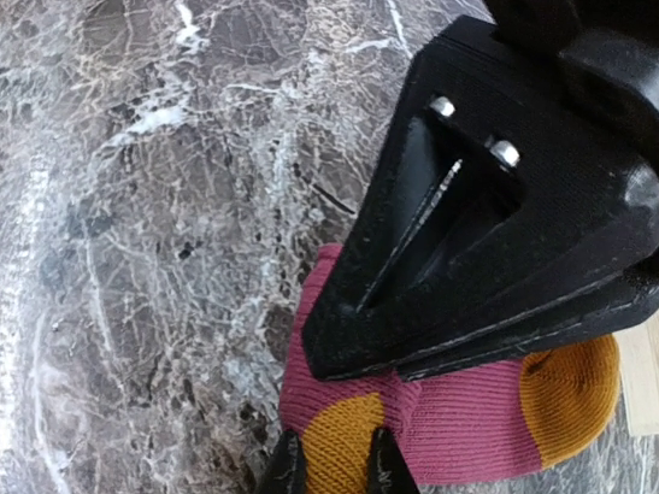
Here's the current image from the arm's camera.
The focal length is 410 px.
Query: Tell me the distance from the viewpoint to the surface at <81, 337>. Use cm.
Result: 9.0
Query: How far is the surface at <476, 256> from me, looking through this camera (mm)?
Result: 67
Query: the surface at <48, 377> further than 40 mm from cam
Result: yep
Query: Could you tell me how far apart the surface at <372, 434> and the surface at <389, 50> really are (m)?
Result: 0.175
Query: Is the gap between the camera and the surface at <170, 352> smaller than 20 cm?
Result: yep
